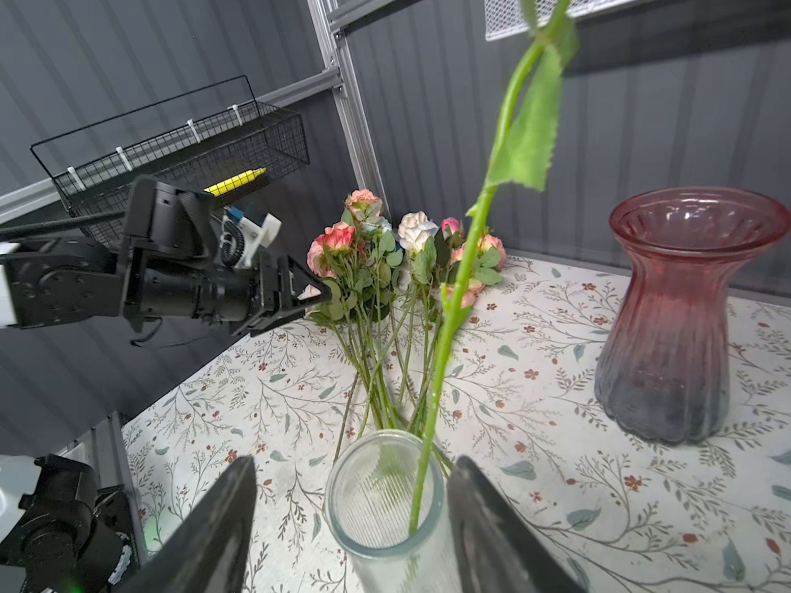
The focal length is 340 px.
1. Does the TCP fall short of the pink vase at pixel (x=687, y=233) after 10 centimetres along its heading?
yep
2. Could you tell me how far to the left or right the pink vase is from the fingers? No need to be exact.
right 28 centimetres
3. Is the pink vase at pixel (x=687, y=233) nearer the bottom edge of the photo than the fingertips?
nope
